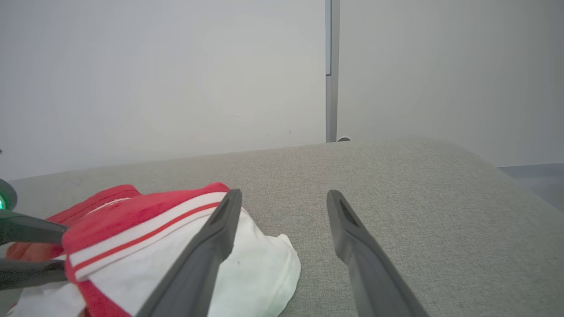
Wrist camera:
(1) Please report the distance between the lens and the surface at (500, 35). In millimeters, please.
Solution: approx. 537mm
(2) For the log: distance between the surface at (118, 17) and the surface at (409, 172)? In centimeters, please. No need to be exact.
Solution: approx. 67cm
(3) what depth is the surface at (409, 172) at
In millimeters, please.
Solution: approx. 306mm
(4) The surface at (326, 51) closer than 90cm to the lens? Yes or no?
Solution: yes
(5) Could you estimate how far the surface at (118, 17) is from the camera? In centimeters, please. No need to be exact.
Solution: approx. 48cm
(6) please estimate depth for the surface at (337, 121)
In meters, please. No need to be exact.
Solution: approx. 0.63m
